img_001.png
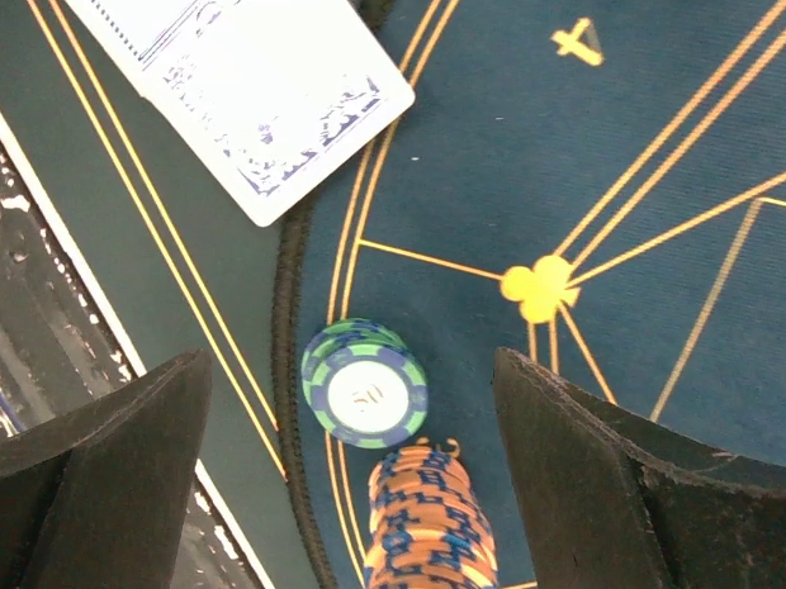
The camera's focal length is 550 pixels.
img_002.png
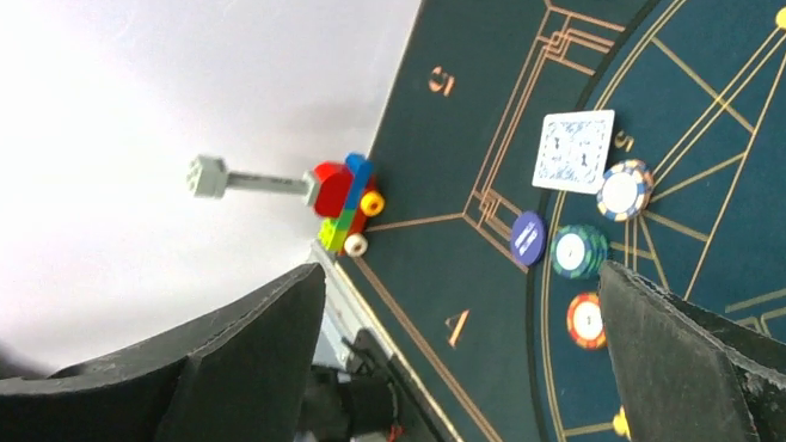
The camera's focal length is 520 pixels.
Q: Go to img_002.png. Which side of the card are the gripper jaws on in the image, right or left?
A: left
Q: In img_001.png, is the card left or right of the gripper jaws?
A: left
